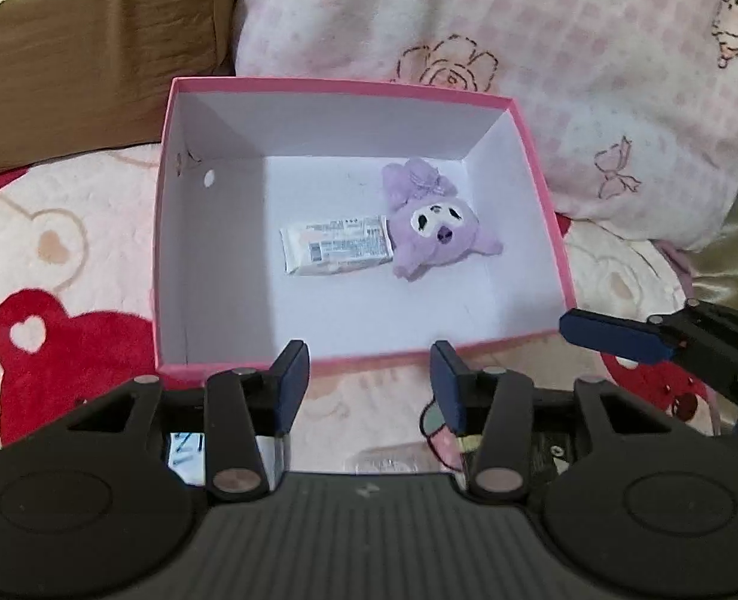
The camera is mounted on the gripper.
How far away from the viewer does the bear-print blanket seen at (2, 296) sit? approx. 287 mm
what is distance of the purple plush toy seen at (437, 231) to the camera approx. 370 mm
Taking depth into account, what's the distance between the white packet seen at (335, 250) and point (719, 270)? approx. 829 mm
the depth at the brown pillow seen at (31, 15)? approx. 221 mm
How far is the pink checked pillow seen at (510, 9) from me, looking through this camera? approx. 300 mm
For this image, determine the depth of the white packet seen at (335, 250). approx. 357 mm
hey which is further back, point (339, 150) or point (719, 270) point (719, 270)
